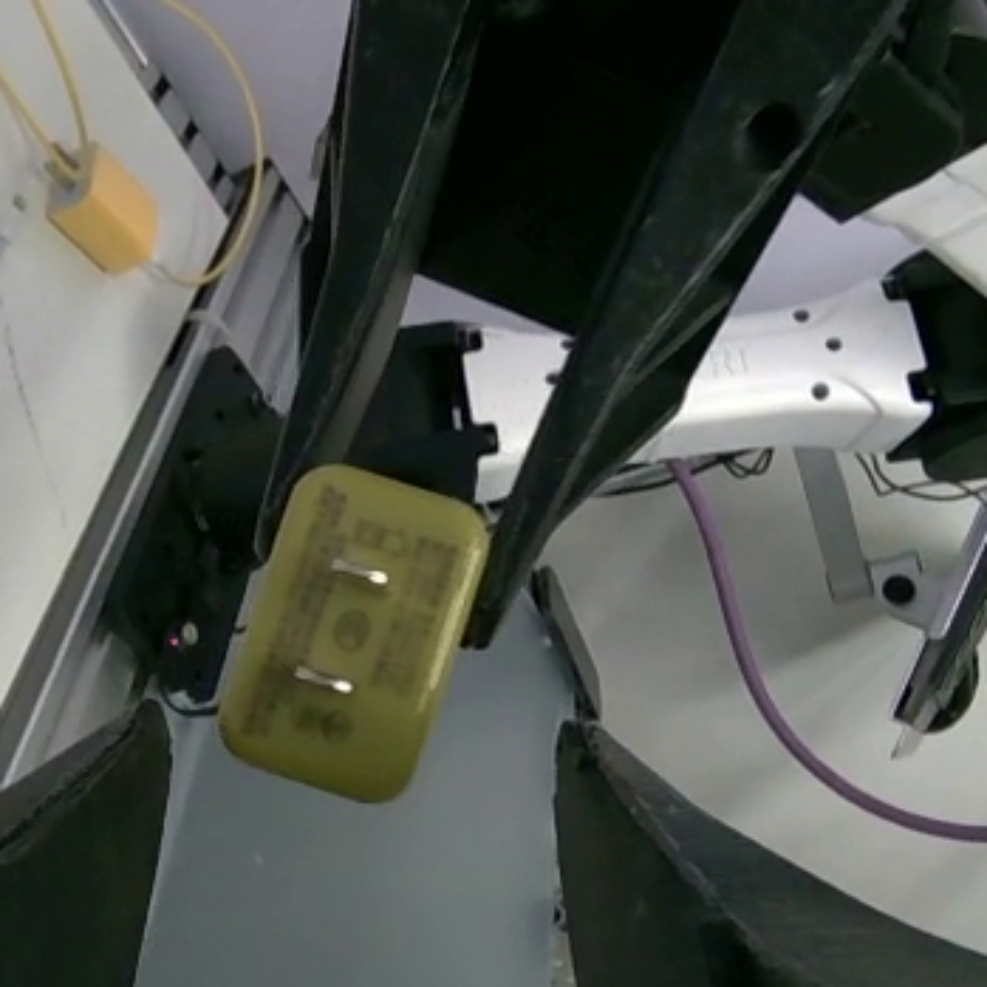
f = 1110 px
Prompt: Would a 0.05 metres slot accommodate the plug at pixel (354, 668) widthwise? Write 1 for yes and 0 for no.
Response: 1

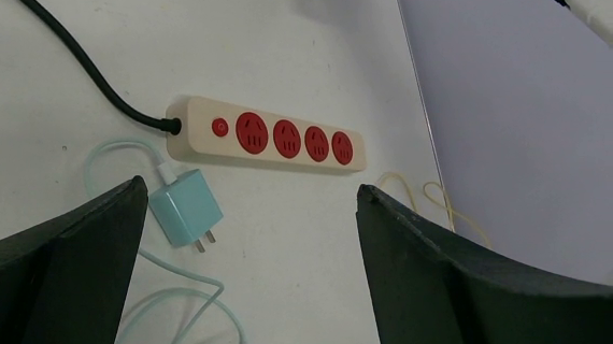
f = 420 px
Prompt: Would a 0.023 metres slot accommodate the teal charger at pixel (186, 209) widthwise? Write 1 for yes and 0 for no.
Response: 0

